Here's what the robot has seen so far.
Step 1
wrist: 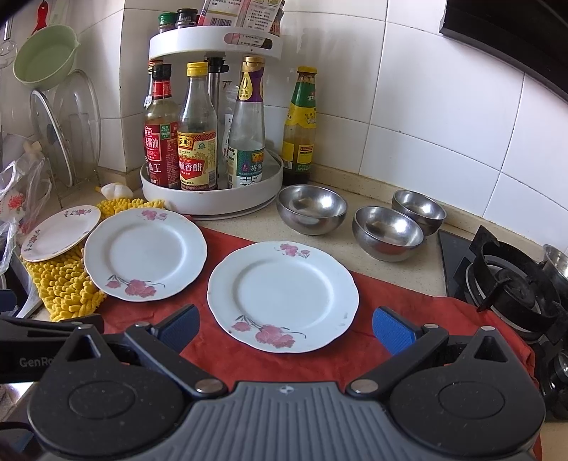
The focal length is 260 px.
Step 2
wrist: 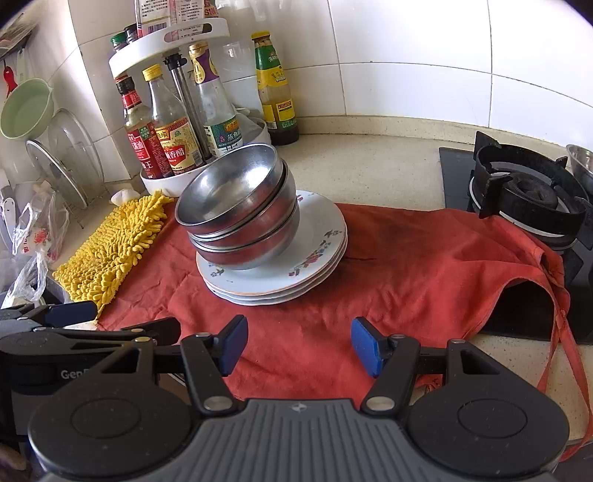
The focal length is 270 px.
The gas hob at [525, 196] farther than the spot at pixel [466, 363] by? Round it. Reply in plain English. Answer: The gas hob at [525, 196] is farther by 0.17 metres.
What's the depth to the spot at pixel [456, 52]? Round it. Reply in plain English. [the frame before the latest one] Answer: Approximately 0.35 metres.
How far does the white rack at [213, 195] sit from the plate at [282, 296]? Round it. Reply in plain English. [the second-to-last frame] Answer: Around 0.20 metres.
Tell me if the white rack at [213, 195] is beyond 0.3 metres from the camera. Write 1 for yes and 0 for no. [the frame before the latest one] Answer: 1
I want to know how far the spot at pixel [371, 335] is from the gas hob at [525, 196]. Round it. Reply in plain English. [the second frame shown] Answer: roughly 0.30 metres
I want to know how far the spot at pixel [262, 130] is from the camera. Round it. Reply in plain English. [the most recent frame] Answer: The depth is 0.51 metres.
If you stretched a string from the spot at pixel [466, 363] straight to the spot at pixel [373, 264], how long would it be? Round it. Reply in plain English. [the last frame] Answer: About 0.22 metres.
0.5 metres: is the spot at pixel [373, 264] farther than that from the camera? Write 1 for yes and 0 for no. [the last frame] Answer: 0
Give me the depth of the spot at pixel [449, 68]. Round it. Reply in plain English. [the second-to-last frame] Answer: Estimated at 0.38 metres.
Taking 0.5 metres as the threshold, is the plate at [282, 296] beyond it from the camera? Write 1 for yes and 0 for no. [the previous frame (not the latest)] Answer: 0
